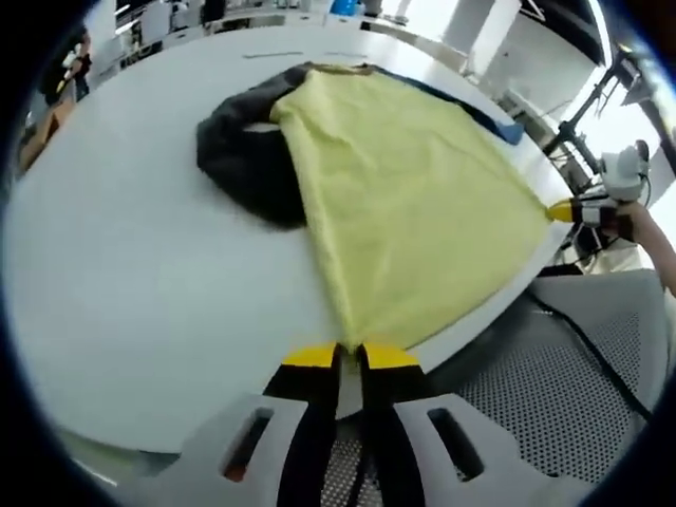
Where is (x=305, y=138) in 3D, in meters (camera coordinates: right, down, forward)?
(-0.037, -0.099, 0.181)

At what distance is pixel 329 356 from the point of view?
0.322 ft

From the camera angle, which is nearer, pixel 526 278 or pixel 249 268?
pixel 249 268

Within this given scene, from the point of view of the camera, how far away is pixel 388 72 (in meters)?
0.328

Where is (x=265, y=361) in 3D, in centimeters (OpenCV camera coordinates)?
(-4.8, 6.6, 11.4)

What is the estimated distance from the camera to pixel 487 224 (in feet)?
0.651

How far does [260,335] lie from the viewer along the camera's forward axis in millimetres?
121

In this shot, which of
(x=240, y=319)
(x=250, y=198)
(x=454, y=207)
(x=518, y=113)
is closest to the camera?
(x=240, y=319)

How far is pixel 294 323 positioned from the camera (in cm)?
12.9

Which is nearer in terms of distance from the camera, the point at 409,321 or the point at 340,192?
the point at 409,321

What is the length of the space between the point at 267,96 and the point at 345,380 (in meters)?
0.273

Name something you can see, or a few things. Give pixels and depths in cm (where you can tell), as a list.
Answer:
- dark sleeve (243, 152): 16.1 cm
- yellow garment (407, 201): 18.3 cm
- black cable (592, 354)
- white round table (128, 275)
- grey mesh chair seat (549, 391)

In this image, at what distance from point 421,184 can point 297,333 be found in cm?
16.6

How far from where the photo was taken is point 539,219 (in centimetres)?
23.7

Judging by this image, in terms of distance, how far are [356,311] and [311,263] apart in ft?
0.144

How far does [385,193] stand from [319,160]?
0.063 m

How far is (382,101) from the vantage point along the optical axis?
0.862ft

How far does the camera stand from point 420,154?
0.716ft
